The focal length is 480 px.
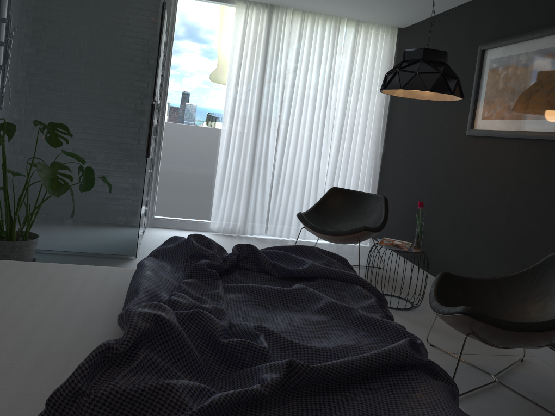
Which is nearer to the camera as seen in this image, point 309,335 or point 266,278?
point 309,335

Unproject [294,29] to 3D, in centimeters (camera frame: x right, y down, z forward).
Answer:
(18, -191, 500)

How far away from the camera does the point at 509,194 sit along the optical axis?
3.35 meters

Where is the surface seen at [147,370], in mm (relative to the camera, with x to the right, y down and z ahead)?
(-305, 379, 1164)

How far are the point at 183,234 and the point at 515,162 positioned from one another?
3193mm

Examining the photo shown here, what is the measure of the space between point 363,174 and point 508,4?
2401mm

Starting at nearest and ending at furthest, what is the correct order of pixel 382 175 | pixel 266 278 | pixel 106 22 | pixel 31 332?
pixel 31 332 < pixel 266 278 < pixel 106 22 < pixel 382 175

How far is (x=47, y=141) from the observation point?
3373 millimetres

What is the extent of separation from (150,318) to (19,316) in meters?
0.74

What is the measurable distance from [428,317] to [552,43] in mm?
2018

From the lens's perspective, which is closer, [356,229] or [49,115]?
[49,115]

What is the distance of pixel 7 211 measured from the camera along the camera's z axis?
119 inches

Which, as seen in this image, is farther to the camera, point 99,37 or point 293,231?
point 293,231

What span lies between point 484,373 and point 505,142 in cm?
161

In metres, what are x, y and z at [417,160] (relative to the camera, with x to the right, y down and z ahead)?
(1.36, -0.47, 4.65)

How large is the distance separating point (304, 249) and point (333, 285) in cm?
33

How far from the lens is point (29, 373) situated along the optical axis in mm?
1344

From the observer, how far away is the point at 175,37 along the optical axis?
4.90 metres

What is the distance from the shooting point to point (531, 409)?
2413 millimetres

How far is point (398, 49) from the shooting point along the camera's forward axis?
5232 mm

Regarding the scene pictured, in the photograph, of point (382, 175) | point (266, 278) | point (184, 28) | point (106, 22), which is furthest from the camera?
point (382, 175)

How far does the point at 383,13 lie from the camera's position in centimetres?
465

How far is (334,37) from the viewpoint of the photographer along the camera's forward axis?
5.06 m
